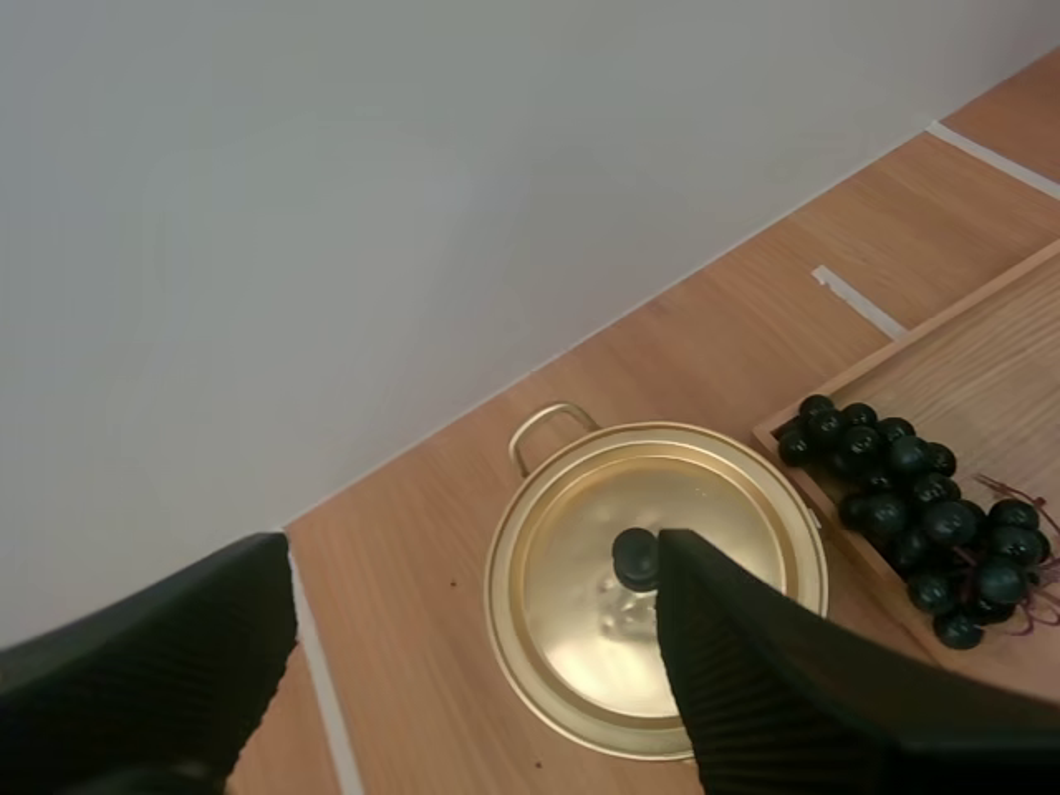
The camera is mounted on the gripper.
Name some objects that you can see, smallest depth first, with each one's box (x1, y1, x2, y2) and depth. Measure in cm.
- dark grape bunch: [778, 394, 1050, 649]; 30.4 cm
- gold pot lid: [485, 404, 828, 759]; 31.6 cm
- wooden tray: [754, 242, 1060, 702]; 39.2 cm

